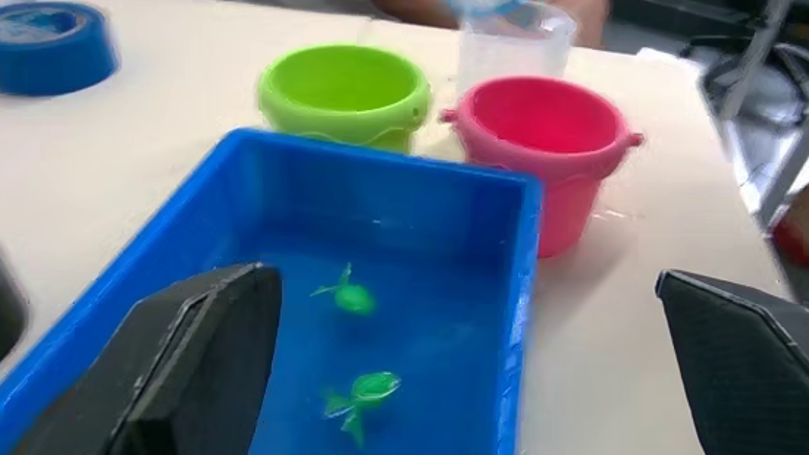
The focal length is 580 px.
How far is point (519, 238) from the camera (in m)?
0.295
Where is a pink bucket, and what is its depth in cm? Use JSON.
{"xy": [546, 128], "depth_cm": 42.8}
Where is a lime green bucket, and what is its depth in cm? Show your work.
Pixel: (306, 91)
Opposite edges: (260, 79), (427, 106)
Apparent span = sqrt((427 - 260)^2 + (106 - 79)^2) = 169 px
Actual span ≈ 11.8 cm
Depth = focal length * actual span / apparent span = 580 * 11.8 / 169 = 40.5 cm
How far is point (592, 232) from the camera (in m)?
0.434
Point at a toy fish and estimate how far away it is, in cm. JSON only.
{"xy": [373, 388], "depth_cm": 28.8}
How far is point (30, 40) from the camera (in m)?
0.529
